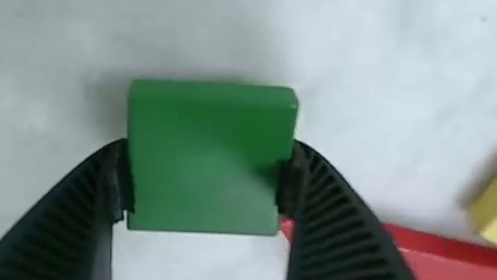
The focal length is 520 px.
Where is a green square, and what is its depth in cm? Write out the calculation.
Position in the image: (208, 158)
Edges: (128, 153), (286, 160)
Apparent span = sqrt((286 - 128)^2 + (160 - 153)^2) = 158 px
True span: about 3.6 cm
Depth = focal length * true span / apparent span = 520 * 3.6 / 158 = 11.8 cm
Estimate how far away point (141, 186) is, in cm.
12.2
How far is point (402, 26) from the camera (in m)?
0.119
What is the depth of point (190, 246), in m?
0.151
